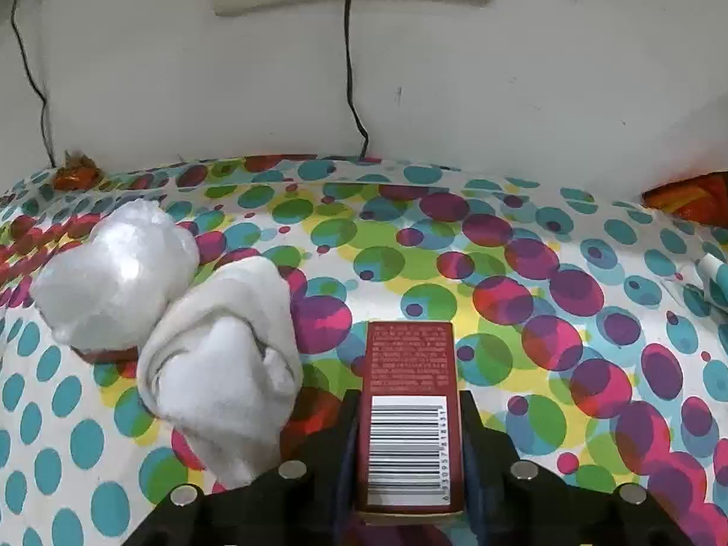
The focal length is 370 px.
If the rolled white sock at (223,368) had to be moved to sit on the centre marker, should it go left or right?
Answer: Right.
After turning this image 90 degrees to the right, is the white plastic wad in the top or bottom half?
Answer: Top.
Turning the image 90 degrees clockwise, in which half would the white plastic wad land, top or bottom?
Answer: Top.
